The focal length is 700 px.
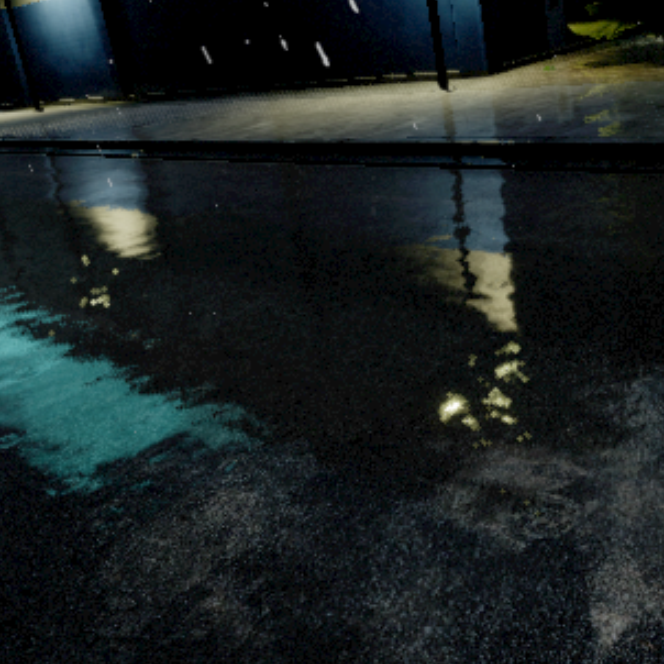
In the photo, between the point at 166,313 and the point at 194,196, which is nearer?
the point at 166,313

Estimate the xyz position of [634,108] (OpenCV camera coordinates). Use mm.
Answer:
(4692, -3428, 9960)

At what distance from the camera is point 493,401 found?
13.4ft

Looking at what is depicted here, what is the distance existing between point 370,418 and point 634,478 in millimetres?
1509

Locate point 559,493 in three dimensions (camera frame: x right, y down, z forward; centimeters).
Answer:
(105, 72, 329)

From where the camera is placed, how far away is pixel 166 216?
9.85 meters

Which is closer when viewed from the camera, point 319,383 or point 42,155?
point 319,383

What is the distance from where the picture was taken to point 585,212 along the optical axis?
6750 mm

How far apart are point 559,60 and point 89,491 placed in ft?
65.9

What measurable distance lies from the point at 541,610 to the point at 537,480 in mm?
733

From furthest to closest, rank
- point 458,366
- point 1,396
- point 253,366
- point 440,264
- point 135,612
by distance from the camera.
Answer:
point 440,264
point 1,396
point 253,366
point 458,366
point 135,612

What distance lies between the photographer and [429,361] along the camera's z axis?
183 inches

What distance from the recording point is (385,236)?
23.8 ft

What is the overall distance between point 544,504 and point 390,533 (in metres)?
0.70

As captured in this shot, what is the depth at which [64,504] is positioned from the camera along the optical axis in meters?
4.13

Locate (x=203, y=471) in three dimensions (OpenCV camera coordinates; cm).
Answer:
(-65, 70, 411)

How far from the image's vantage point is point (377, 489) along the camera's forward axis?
3632 millimetres

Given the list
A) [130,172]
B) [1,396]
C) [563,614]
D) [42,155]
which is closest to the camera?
[563,614]

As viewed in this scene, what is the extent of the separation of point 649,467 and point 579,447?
1.17 feet

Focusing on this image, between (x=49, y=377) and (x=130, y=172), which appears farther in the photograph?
(x=130, y=172)

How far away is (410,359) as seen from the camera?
4.74 meters

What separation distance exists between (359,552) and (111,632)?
39.6 inches

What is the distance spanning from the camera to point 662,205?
6.49 meters
